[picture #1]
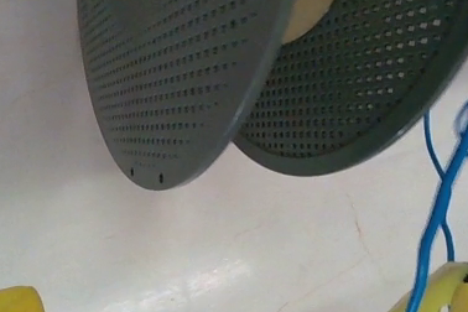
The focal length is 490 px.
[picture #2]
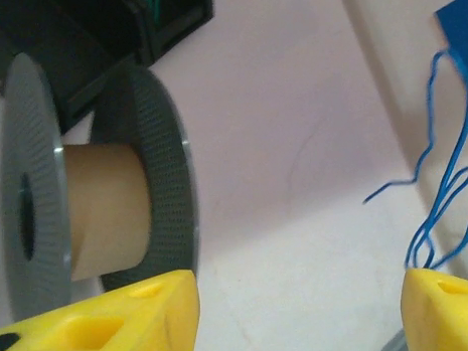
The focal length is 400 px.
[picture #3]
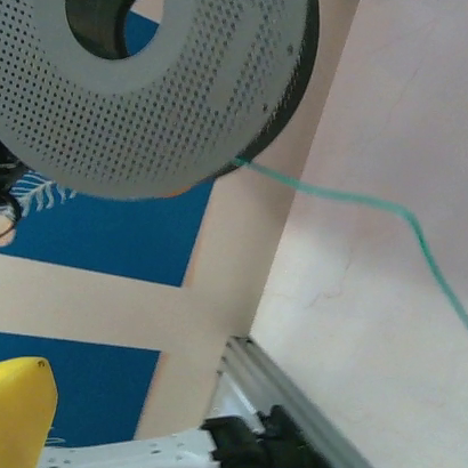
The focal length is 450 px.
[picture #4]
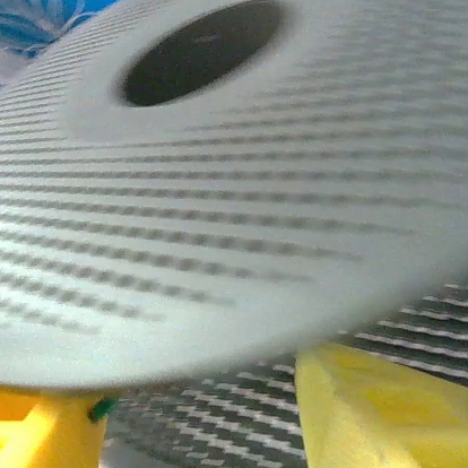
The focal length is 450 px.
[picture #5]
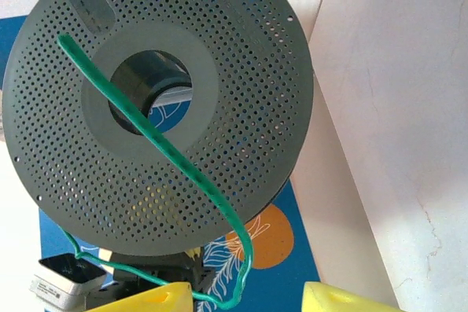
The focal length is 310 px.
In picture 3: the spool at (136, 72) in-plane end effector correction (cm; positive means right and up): [-7.1, +3.7]
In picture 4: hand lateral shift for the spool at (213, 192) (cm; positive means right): +0.1
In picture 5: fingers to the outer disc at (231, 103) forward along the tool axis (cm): 11.5
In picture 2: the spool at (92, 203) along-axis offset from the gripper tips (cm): 12.2
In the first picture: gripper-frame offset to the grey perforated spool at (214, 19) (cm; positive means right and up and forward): [-0.8, +4.4, +5.2]
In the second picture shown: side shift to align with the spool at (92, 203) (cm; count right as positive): -12.1
